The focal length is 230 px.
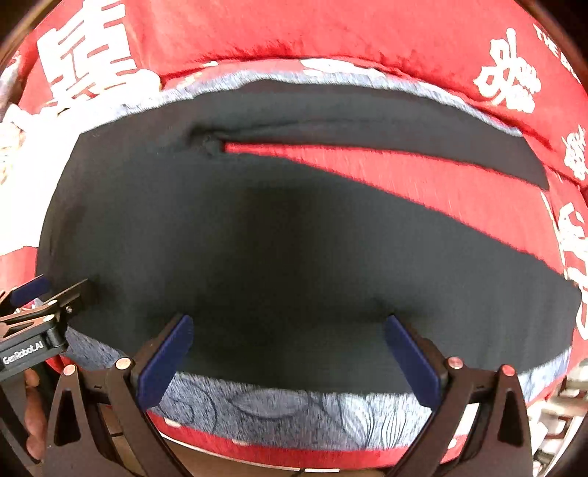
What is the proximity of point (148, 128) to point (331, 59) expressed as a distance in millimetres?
254

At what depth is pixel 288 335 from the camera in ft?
0.417

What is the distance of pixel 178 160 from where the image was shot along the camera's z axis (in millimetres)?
156

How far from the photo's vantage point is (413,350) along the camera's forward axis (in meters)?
0.080

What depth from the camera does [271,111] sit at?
162 millimetres

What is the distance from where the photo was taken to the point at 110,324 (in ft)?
0.405

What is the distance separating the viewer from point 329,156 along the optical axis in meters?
0.159

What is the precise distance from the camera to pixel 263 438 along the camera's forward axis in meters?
0.114

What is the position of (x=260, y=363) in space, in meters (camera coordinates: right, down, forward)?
(-0.017, 0.068, 0.124)

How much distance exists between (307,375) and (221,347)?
55 millimetres

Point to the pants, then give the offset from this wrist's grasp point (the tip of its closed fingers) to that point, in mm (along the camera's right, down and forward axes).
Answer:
(257, 239), offset (-20, -43, 11)

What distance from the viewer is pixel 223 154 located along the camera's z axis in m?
0.158

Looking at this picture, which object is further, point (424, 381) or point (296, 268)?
point (296, 268)

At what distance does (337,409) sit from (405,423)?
0.194ft

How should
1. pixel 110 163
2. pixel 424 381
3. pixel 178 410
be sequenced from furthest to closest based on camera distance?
pixel 110 163, pixel 178 410, pixel 424 381

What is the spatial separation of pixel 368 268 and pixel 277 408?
108 mm

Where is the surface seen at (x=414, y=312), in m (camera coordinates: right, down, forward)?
(0.082, 0.041, 0.128)

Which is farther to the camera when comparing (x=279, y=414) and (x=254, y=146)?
(x=254, y=146)
